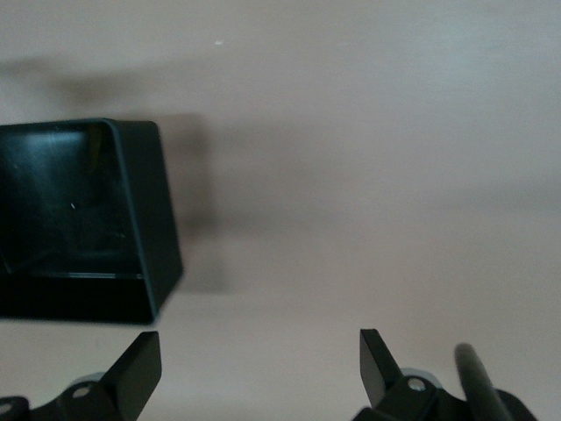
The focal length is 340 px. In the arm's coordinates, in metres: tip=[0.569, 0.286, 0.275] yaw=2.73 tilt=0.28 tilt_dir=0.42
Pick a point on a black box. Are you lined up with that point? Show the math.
Black box: at (90, 249)
Spot straight below the gripper: (313, 190)
Error right in the picture ≈ -0.305 m
Error up in the picture ≈ -0.085 m
Picture right, in the arm's axes = (cos(yaw), sin(yaw)) = (cos(2.73), sin(2.73)) = (-0.916, 0.400)
Picture up, in the arm's axes = (-sin(yaw), cos(yaw)) = (-0.400, -0.916)
Move = error right × picture right + error up × picture up = -0.305 × (-0.916, 0.400) + (-0.085) × (-0.400, -0.916) = (0.313, -0.044) m
Goal = tip + move = (0.569, 0.286) + (0.313, -0.044) = (0.882, 0.242) m
Distance to move = √(0.313² + (-0.044)²) = 0.316 m
Lined up (within 0.02 m)? 0.316 ≥ 0.02, so no
